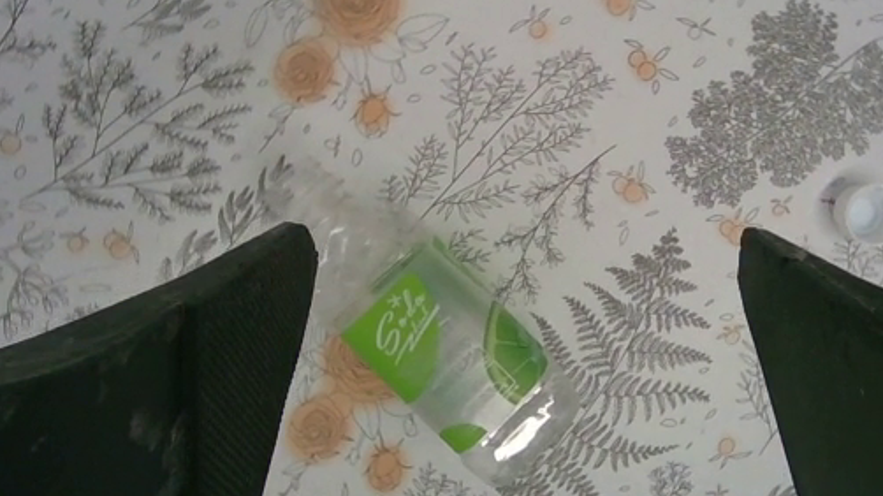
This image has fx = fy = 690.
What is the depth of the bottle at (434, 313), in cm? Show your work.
Real size ~ 5.7 cm
Edges: (375, 372), (474, 274)
Size in pixels = sqrt((474 - 375)**2 + (372 - 274)**2) = 139 px
Depth = focal length * real size / size in pixels = 690 * 5.7 / 139 = 28.3 cm
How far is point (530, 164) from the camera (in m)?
0.34
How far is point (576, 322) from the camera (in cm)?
34.5
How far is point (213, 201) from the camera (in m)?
0.33
